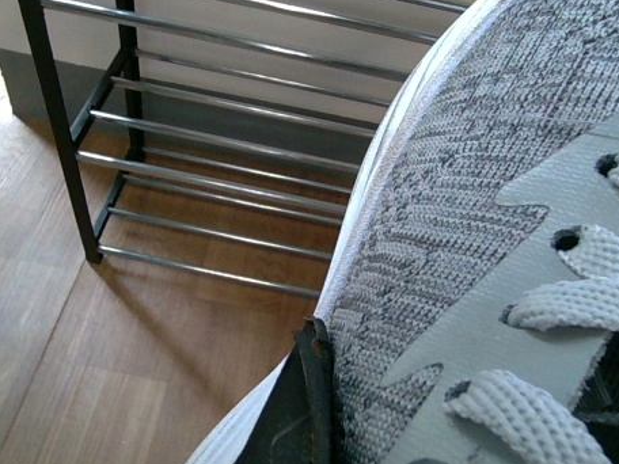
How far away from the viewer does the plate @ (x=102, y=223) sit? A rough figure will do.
I can't see the plate here.
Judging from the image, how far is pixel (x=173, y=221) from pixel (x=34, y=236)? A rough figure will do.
approximately 19 cm
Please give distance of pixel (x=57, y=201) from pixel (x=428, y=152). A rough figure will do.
approximately 75 cm
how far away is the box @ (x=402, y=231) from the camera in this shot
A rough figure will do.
I'd need a view that shows the box, and this one doesn't.
